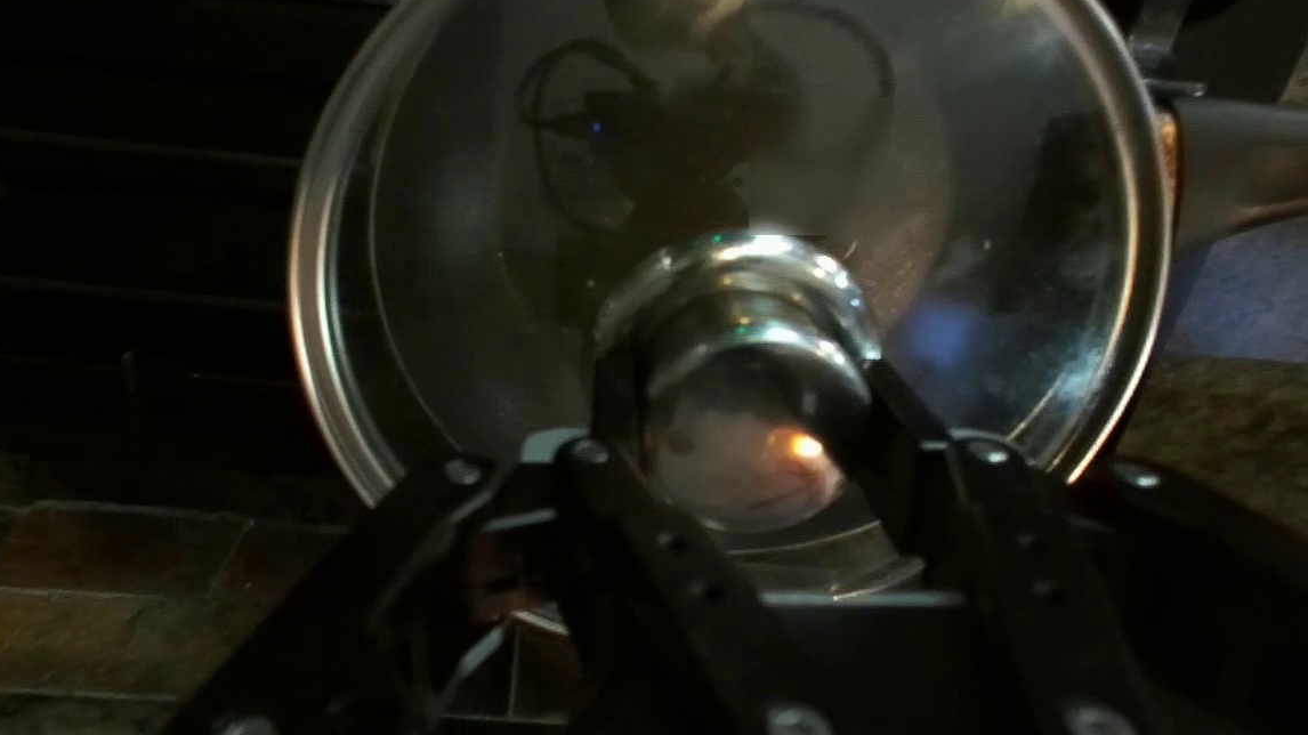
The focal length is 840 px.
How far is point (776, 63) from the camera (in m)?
0.176
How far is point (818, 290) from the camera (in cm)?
16.1
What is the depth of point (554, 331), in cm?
20.2
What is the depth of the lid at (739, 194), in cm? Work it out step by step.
Actual size ≈ 17.7 cm
Edge pixels: (298, 213), (1158, 177)
Size in pixels = √((1158 - 298)² + (213 - 177)²) = 861 px
Depth = focal length · actual size / size in pixels = 840 · 17.7 / 861 = 17.3 cm
